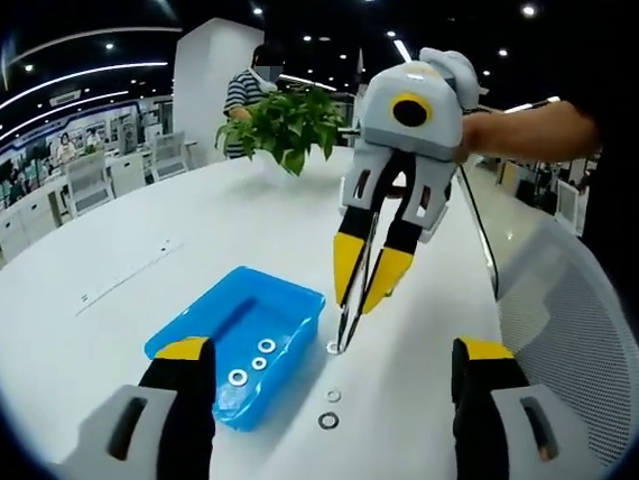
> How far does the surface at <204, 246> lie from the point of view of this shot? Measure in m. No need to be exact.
0.43
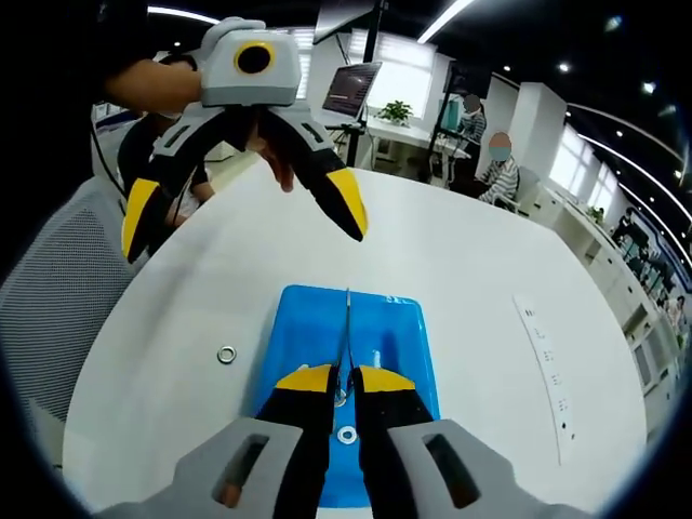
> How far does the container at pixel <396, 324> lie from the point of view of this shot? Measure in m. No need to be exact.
0.21
